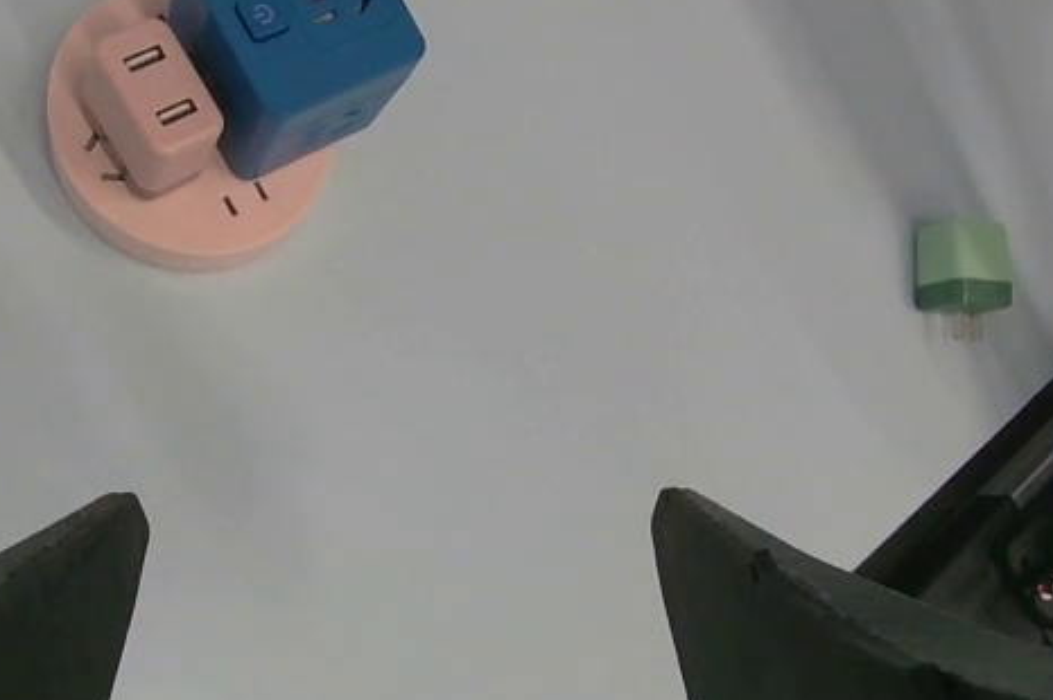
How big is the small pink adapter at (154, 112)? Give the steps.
Actual span ≈ 4.8 cm
Opposite edges: (110, 35), (192, 178)
Apparent span = √((192 − 110)² + (178 − 35)²) = 165 px
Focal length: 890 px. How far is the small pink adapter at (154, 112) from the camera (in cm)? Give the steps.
Depth = focal length × actual span ÷ apparent span = 890 × 4.8 ÷ 165 = 25.9 cm
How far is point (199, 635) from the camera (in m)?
0.324
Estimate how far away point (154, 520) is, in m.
0.321
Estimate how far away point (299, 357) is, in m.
0.344
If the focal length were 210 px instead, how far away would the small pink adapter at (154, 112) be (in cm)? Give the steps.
Depth = focal length × actual span ÷ apparent span = 210 × 4.8 ÷ 165 = 6.1 cm
